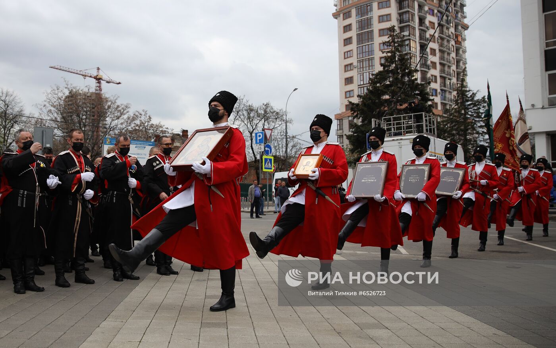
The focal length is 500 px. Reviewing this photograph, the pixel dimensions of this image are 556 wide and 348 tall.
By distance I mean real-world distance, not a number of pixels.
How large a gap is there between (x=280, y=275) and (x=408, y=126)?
70.1 feet

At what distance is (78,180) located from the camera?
6609 millimetres

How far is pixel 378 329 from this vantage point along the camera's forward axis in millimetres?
4578

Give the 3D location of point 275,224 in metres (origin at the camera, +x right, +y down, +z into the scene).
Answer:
(-0.04, 0.66, 6.49)

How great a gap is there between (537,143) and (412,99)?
552 inches

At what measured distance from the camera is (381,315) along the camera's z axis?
5156mm

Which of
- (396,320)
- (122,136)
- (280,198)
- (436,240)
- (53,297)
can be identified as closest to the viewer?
(396,320)

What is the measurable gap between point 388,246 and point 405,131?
19175 millimetres

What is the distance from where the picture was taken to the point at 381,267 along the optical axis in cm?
787

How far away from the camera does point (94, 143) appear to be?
1961 inches

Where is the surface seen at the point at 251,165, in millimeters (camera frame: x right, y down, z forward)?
(-3637, -1105, 67500)

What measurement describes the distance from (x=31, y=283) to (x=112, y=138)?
4012cm

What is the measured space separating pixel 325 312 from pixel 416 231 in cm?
402

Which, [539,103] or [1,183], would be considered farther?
[539,103]

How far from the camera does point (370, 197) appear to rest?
7.46 meters

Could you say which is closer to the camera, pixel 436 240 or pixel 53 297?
pixel 53 297

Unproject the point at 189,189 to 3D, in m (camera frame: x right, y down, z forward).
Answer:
(-0.94, 0.17, 5.29)

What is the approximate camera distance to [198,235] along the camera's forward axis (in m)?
5.45

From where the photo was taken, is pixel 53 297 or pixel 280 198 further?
pixel 280 198

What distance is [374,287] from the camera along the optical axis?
687cm

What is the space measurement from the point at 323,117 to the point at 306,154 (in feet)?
1.86

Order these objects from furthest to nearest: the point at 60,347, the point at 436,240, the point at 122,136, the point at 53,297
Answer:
the point at 436,240
the point at 122,136
the point at 53,297
the point at 60,347

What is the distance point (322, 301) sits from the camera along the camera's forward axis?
588 centimetres
